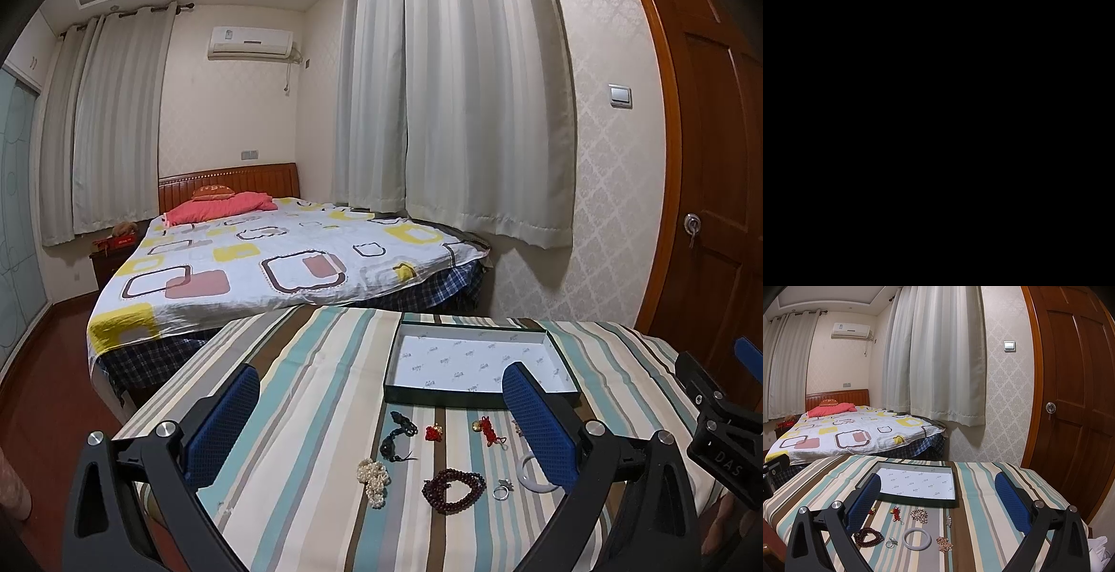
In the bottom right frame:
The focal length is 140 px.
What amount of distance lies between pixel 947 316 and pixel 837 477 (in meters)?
1.436

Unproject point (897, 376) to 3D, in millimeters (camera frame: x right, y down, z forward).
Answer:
(-473, -613, 1502)

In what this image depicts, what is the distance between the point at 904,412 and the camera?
1.597 m

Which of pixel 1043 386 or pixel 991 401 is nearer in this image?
pixel 1043 386

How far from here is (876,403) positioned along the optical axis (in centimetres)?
248.0

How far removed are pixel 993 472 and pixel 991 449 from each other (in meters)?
0.453

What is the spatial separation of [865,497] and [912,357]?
146.9cm

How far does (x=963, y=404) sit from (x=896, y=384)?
2.945 ft

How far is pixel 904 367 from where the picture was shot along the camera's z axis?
57.48 inches

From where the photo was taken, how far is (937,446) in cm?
130.1

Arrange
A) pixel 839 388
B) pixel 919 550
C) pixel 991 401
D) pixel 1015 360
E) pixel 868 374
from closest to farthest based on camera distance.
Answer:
pixel 919 550 → pixel 1015 360 → pixel 991 401 → pixel 839 388 → pixel 868 374

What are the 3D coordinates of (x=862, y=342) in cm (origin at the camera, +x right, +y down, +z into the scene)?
(-162.1, -187.2, 228.8)

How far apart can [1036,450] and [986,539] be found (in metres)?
0.737

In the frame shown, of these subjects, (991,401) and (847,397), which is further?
(847,397)

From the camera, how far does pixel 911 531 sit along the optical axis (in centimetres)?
28.0

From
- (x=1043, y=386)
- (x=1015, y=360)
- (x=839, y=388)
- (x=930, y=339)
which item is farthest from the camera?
(x=839, y=388)

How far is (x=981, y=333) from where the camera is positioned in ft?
2.824

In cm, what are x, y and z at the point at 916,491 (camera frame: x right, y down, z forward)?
(-7.9, 21.5, 44.8)

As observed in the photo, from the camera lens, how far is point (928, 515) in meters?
0.345

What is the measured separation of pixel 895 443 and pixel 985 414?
2.259 feet

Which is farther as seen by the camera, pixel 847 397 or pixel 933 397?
pixel 847 397

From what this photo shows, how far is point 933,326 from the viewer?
105.5 centimetres

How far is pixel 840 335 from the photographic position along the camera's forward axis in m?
1.793
